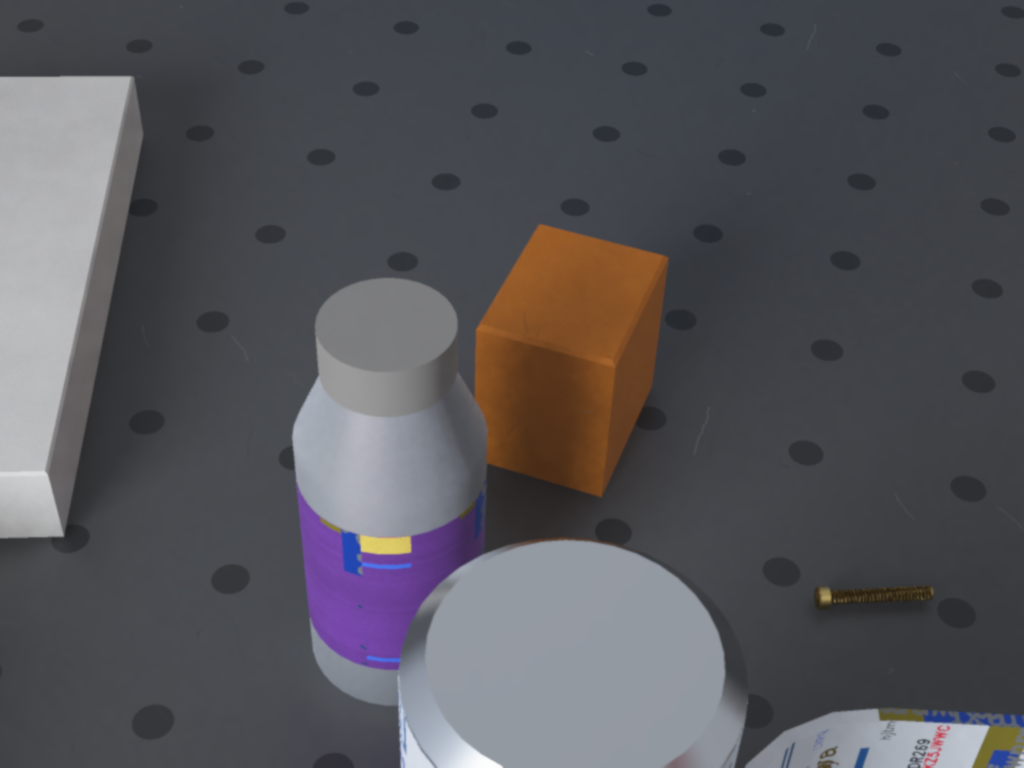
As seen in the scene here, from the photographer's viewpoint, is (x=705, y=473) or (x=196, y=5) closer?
(x=705, y=473)

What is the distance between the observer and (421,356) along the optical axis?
0.316 m

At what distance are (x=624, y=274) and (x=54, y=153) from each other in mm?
202

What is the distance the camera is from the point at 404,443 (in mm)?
325

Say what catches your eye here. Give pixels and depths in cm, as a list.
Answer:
- bottle [384, 476]: 32.8 cm

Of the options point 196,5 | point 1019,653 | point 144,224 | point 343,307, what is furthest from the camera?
point 196,5

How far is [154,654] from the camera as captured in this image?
1.280ft

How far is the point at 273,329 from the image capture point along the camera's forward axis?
481 millimetres

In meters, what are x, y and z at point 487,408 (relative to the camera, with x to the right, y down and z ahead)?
(-0.007, 0.007, 0.426)

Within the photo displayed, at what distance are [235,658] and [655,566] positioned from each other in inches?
7.05

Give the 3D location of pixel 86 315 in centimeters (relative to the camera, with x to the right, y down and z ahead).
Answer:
(-12.5, -2.0, 45.1)

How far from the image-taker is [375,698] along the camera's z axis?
0.380 meters

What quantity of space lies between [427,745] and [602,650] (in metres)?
0.030

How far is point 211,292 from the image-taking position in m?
0.493

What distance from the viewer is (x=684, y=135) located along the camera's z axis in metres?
0.566

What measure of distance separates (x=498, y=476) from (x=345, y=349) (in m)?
0.130

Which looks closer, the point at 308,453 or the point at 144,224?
the point at 308,453

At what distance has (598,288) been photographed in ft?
1.375
